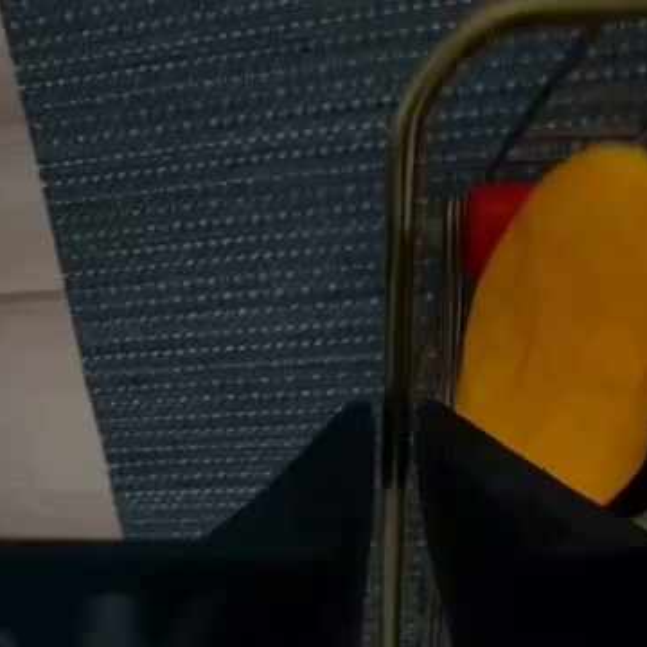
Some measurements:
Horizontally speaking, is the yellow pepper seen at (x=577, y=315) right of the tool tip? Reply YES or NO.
YES.
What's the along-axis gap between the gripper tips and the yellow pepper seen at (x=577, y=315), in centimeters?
1.3
